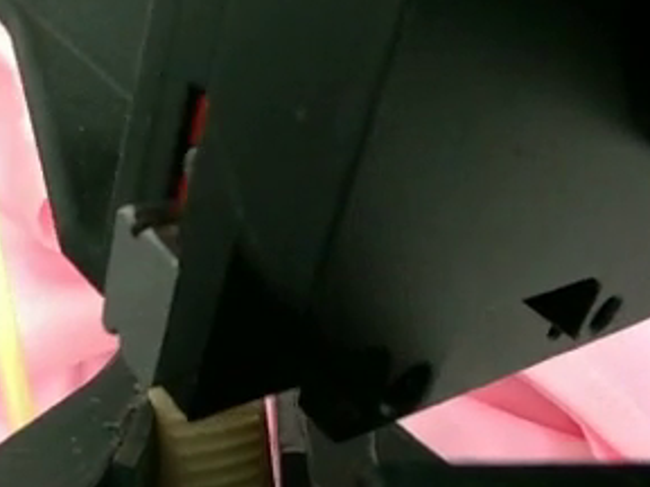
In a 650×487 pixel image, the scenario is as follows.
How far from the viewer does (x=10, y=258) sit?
0.872 feet

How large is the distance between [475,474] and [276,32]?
0.031 meters

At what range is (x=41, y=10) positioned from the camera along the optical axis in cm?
10.3

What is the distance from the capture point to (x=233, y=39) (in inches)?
2.26

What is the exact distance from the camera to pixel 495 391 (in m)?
0.273

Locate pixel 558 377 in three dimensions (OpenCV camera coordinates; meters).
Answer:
(0.065, 0.037, 0.253)

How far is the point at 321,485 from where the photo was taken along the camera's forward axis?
83mm

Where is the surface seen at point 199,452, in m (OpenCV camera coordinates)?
(-0.014, 0.024, 0.101)

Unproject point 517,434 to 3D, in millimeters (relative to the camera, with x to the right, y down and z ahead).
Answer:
(58, 57, 272)

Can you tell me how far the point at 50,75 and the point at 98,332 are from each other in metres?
0.171

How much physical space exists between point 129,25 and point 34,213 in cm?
16.7

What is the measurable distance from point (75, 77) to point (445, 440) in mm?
205

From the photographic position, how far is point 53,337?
0.262m

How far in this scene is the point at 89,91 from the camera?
0.097 m

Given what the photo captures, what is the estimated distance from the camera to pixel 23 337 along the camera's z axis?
26.2cm

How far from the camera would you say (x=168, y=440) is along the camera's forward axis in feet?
0.334
